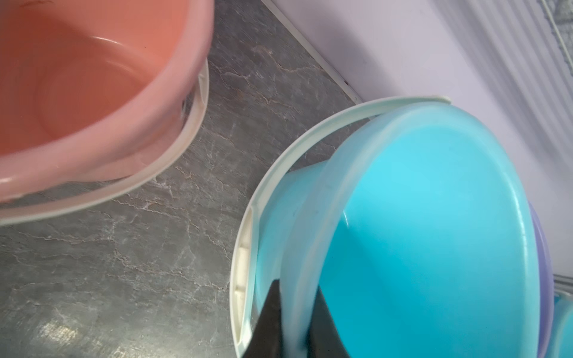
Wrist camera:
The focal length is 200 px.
distance between the surface at [302, 336] and the surface at [334, 57]:
43.0 cm.
the surface at [210, 245]–the surface at [485, 244] distance:
27.9 cm.
the surface at [210, 299] to the surface at [122, 50] dist:
31.1 cm.
which nearer the surface at [122, 50] or the surface at [485, 244]:
The surface at [485, 244].
depth diff the surface at [334, 57] - the surface at [210, 299]:
12.8 cm.
